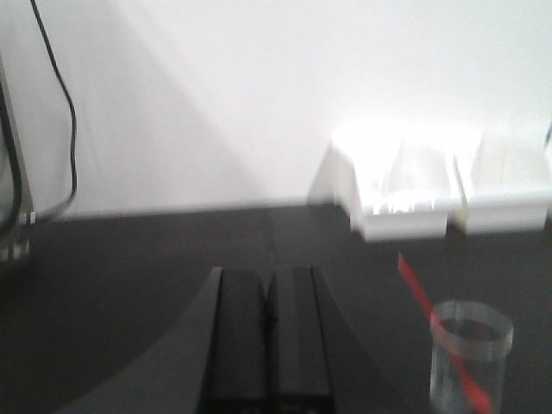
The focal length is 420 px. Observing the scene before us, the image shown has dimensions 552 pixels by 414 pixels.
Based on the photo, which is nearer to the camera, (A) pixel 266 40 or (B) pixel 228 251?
(B) pixel 228 251

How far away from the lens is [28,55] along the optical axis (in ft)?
2.455

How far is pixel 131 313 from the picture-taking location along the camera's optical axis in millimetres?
493

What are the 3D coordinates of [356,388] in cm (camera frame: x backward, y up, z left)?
(-7.1, -3.3, -1.5)

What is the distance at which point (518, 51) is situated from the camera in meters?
0.809

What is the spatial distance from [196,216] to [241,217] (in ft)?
0.282

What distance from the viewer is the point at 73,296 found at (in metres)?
0.538

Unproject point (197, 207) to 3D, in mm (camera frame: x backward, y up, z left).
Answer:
(-841, -39, 135)

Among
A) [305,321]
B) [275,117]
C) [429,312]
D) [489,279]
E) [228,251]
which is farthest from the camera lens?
[275,117]

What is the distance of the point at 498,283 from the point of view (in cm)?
51.5

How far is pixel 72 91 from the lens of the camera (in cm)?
77.0

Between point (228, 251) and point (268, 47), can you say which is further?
point (268, 47)

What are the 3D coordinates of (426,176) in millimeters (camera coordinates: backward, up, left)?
(-717, 19, -268)

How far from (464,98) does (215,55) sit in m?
0.482

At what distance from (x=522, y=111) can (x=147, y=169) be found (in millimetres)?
741

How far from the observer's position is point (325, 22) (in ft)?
2.518

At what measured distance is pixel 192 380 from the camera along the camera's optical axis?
0.228ft

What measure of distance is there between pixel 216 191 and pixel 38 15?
1.358 ft

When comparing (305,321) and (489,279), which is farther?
(489,279)

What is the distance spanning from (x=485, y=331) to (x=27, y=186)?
0.664m

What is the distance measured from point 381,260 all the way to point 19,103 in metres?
0.676

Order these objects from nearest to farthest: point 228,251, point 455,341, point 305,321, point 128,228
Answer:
point 305,321
point 455,341
point 228,251
point 128,228

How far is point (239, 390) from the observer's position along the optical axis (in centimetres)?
7.5
